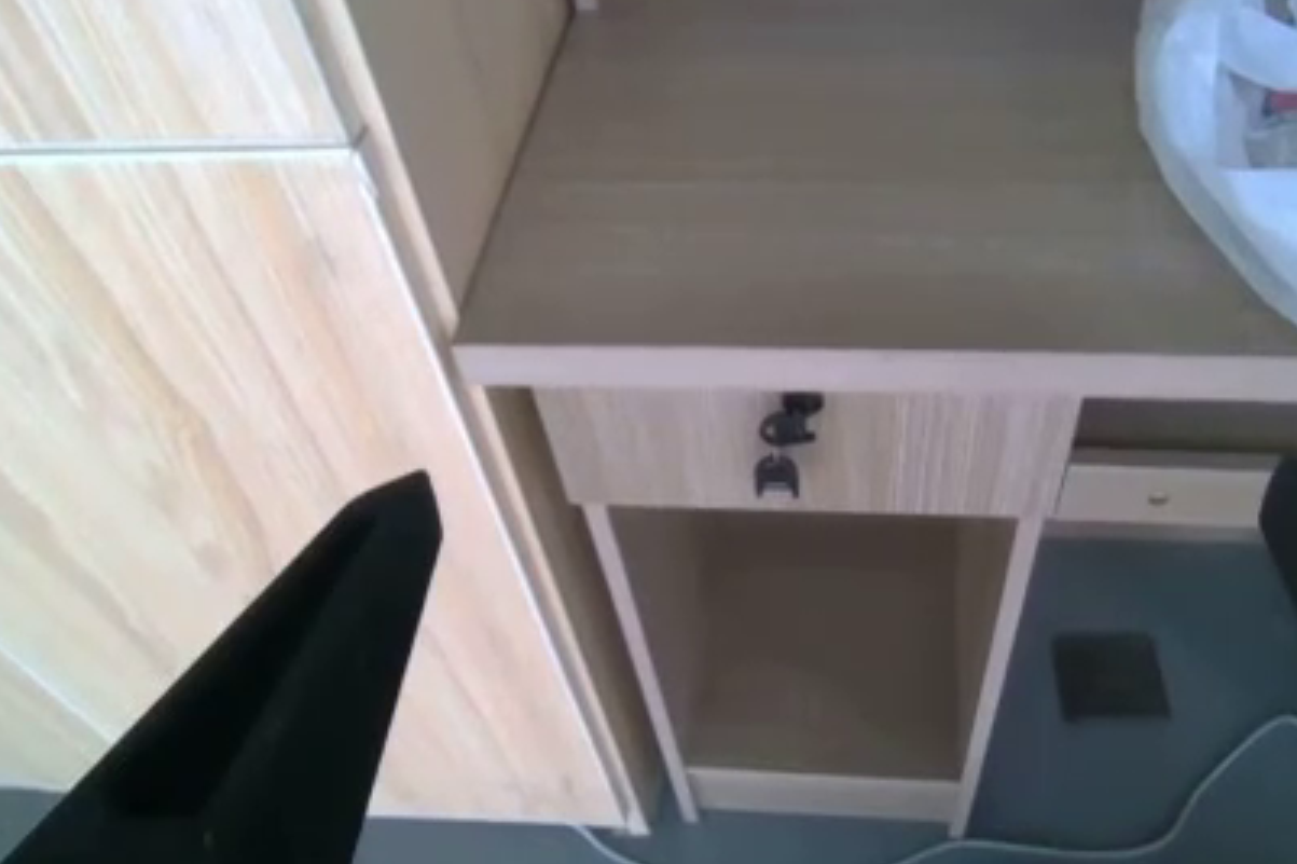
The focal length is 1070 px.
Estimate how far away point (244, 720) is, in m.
0.096
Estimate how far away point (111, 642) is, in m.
0.799
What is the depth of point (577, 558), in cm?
75.5
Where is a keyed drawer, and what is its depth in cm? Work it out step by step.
Pixel: (658, 448)
Endpoints: (553, 449), (1061, 456)
Size in the image = √((1061 - 553)² + (456 - 449)²) = 508 px
True size ≈ 28.6 cm
Distance = focal length · true size / size in the image = 1070 · 28.6 / 508 = 60.2 cm
